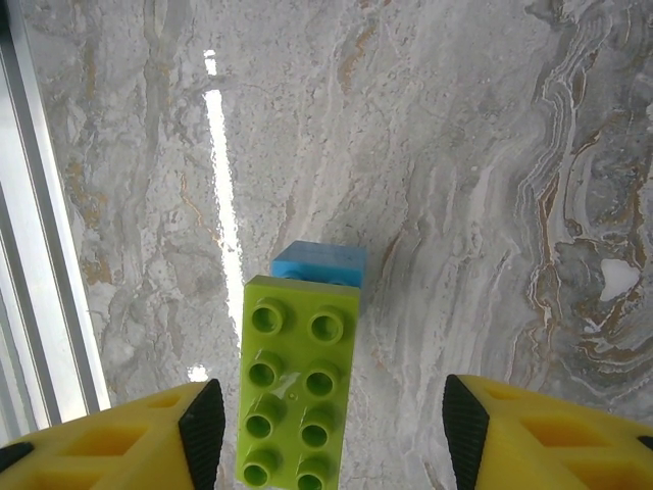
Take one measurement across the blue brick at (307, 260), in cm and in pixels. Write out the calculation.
Physical size ≈ 3.4 cm
Edge pixels: (277, 256), (365, 268)
Apparent size = √((365 - 277)² + (268 - 256)²) = 89 px
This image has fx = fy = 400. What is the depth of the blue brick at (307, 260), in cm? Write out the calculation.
Distance from the camera = focal length × physical size / apparent size = 400 × 3.4 / 89 = 15.3 cm
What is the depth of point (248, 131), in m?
0.206
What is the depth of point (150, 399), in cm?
8.0
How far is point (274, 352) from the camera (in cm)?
11.0
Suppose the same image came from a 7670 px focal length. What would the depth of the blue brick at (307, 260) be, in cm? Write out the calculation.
Distance from the camera = focal length × physical size / apparent size = 7670 × 3.4 / 89 = 293.0 cm
